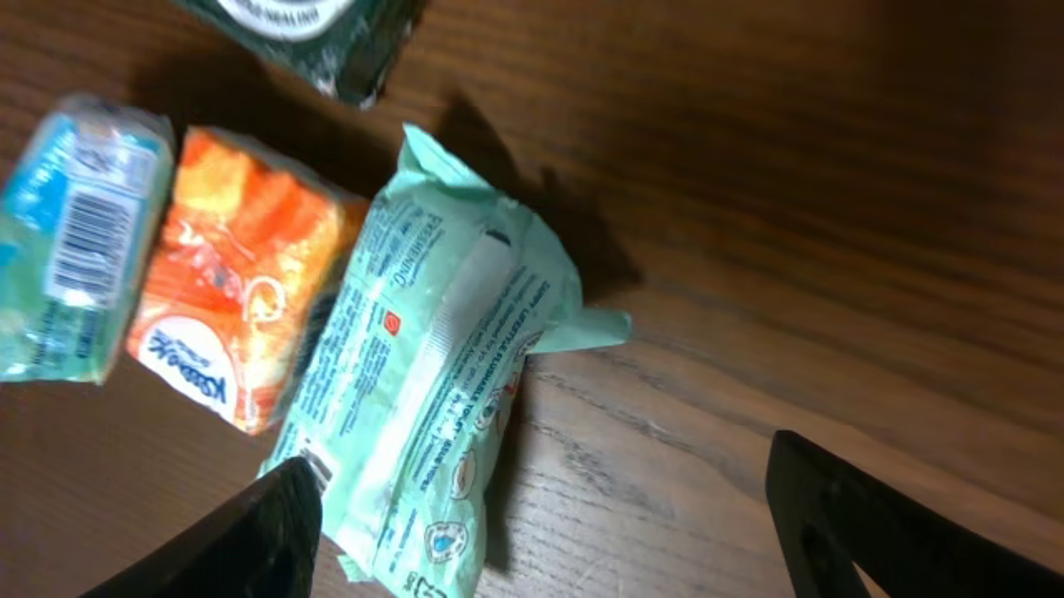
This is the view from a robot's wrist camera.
> If a robot sorting these two by position mixed up its rule and ordered them right-to-left instead of left-to-right, which comes first, the packet located at (260, 230) or the mint wipes pack located at (459, 299)?
The mint wipes pack
> Suppose each object is pasted where the other one was. Is the packet located at (260, 230) now to the right or left of the mint wipes pack located at (459, 299)?
Right
